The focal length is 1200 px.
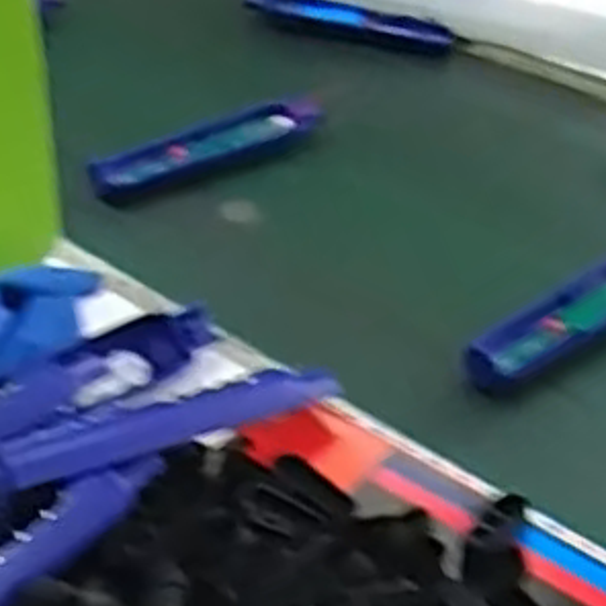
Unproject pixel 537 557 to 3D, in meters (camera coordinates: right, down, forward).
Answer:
(0.098, 0.107, 0.501)

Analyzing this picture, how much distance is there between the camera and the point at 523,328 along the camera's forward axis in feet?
2.14

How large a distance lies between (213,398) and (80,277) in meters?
0.16

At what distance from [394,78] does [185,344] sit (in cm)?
39.3

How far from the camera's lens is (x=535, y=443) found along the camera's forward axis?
626mm

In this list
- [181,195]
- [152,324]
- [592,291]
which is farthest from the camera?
[181,195]

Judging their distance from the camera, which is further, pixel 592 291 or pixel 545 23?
pixel 545 23

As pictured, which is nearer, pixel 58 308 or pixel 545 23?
pixel 58 308

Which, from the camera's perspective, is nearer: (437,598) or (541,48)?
(437,598)

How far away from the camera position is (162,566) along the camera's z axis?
46.6 cm

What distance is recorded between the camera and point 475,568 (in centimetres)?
49.5

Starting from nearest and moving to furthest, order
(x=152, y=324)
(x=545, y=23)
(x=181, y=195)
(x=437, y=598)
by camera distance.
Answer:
(x=437, y=598)
(x=152, y=324)
(x=181, y=195)
(x=545, y=23)

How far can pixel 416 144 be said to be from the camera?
83.6 centimetres

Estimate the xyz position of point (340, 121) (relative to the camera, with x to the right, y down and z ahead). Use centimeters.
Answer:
(2.7, -12.8, 84.4)

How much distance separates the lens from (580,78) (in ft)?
3.02

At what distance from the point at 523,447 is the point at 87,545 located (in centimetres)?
24.8

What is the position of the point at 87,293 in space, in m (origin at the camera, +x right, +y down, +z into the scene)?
(-0.118, -0.005, 0.668)

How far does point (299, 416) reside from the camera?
58.9 cm

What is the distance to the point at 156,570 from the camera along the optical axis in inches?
18.23

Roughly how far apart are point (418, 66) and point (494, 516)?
526 millimetres

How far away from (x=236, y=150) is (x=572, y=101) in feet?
0.86

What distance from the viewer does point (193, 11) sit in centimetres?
99.9

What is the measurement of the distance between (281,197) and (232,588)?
0.38 meters
